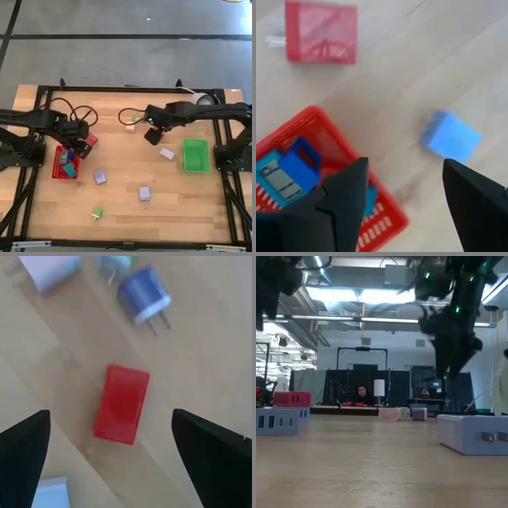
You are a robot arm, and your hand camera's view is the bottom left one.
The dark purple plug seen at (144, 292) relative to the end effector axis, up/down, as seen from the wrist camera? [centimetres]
5.8 up
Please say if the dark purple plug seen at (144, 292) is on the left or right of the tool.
right
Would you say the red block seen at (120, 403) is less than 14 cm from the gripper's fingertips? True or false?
True.
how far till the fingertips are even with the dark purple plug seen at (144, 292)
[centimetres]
9.0
